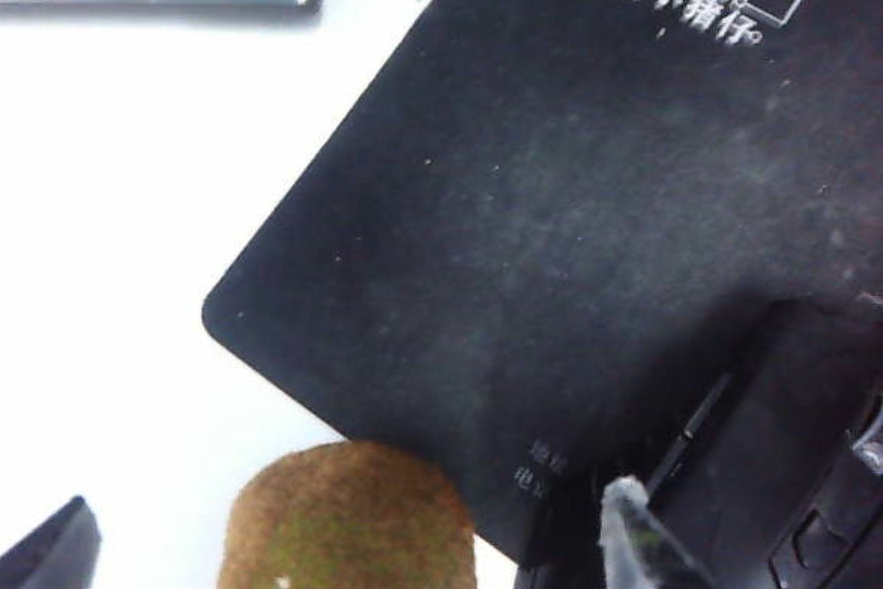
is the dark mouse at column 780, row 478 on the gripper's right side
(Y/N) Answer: Y.
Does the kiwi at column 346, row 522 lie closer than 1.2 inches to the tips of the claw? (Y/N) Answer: N.
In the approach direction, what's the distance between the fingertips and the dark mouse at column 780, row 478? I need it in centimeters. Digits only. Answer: 3.6
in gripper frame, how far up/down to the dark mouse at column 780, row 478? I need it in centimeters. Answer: down by 3.8
